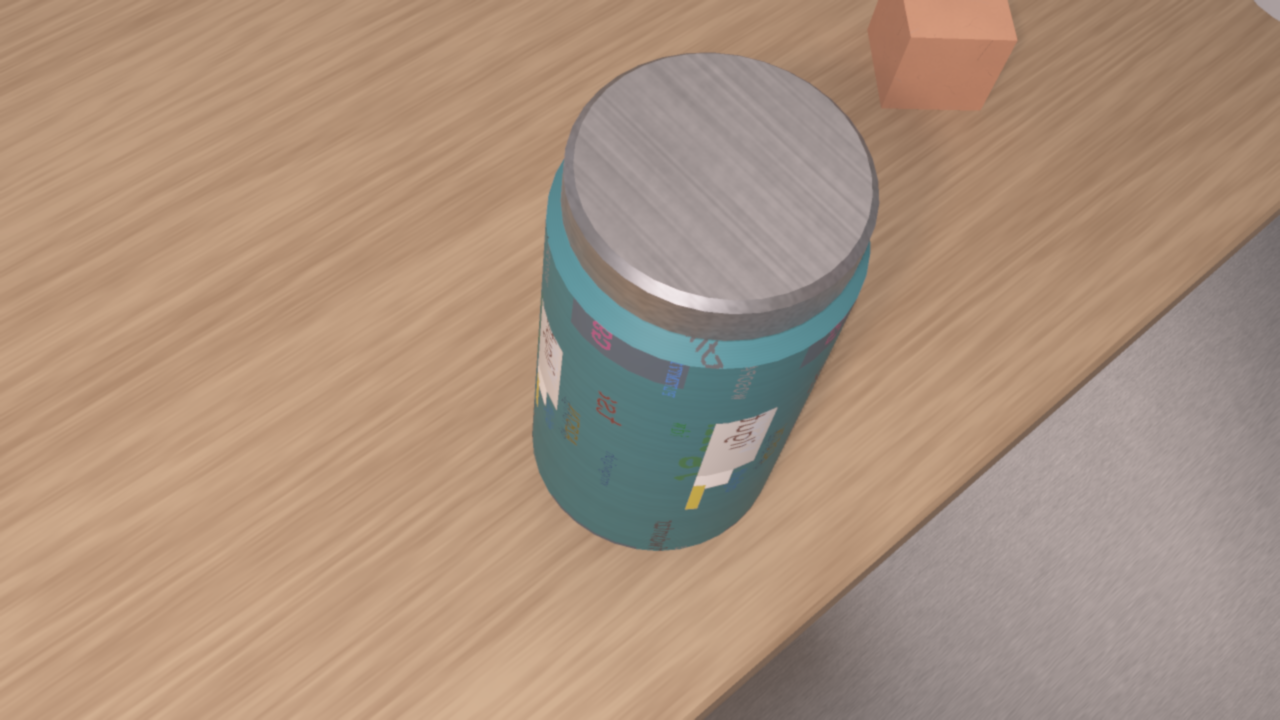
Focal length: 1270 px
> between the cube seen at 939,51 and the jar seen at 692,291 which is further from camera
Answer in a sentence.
That's the cube.
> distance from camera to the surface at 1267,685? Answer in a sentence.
Its depth is about 119.3 cm.
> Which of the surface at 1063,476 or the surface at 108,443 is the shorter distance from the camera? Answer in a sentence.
The surface at 108,443 sits closer.
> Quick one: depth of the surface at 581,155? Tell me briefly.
About 26.3 cm from the camera.
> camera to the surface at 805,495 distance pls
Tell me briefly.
Close to 38.5 cm.
